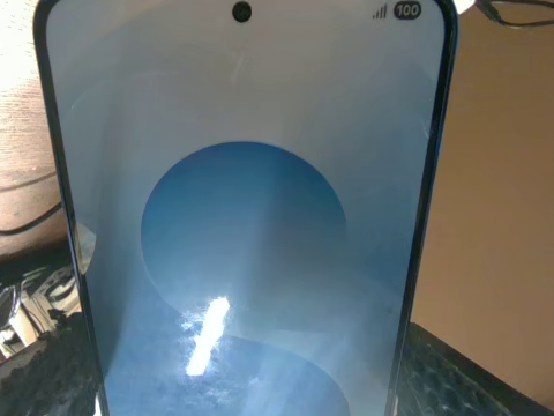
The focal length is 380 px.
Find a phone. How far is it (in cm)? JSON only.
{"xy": [245, 113], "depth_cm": 7.5}
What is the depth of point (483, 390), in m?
0.064
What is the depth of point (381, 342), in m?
0.093
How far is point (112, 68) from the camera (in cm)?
7.2
